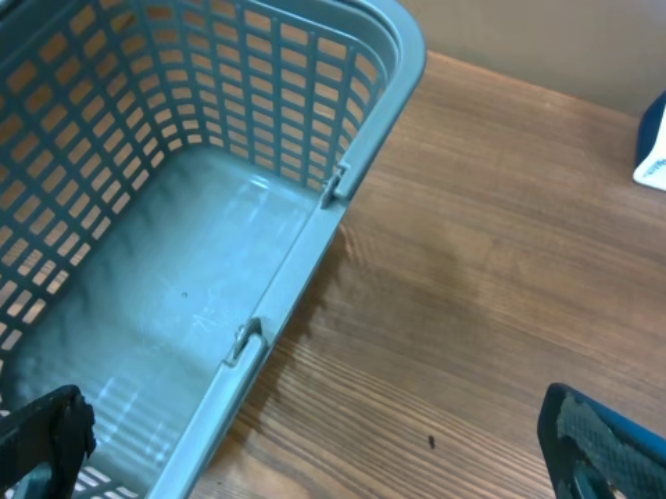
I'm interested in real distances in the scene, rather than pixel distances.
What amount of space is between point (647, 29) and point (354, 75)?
18.00 inches

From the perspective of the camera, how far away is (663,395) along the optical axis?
19.46 inches

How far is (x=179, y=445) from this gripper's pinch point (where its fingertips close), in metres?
0.129

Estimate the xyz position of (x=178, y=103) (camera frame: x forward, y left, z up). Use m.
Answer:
(0.494, 0.173, 0.163)

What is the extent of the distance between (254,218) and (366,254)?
5.57 inches

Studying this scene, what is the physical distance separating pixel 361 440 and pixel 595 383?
0.867ft

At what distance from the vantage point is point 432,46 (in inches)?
28.09

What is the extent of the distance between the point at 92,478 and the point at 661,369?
1.941ft

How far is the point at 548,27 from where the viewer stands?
2.051 feet

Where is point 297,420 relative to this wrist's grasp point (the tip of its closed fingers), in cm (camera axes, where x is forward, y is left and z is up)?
(36.8, 3.2, -14.3)

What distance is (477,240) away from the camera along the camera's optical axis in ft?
1.856

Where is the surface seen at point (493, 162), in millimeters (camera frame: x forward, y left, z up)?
(618, -217, 118)

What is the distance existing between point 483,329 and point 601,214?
0.771ft

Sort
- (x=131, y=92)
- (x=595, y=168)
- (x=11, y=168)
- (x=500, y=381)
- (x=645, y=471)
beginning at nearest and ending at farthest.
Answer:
(x=645, y=471)
(x=11, y=168)
(x=131, y=92)
(x=500, y=381)
(x=595, y=168)

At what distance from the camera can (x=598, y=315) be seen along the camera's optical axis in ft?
1.742

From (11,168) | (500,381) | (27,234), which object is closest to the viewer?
(11,168)

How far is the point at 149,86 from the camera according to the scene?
0.460 meters

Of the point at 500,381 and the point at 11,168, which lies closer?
the point at 11,168

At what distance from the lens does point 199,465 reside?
7.56 inches

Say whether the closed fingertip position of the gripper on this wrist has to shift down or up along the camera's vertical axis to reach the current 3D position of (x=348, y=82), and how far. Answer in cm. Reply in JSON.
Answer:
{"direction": "up", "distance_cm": 17.6}

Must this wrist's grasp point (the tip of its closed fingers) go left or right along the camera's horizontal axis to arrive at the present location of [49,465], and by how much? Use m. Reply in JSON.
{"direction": "left", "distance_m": 0.048}

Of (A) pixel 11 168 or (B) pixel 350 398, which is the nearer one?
(A) pixel 11 168

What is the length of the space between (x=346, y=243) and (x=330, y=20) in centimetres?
26.9

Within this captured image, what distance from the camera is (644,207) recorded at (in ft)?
1.966

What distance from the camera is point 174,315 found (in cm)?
47.3

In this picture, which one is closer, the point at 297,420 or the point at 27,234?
the point at 27,234

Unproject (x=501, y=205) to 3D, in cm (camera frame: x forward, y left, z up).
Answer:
(58.9, -21.7, 5.7)
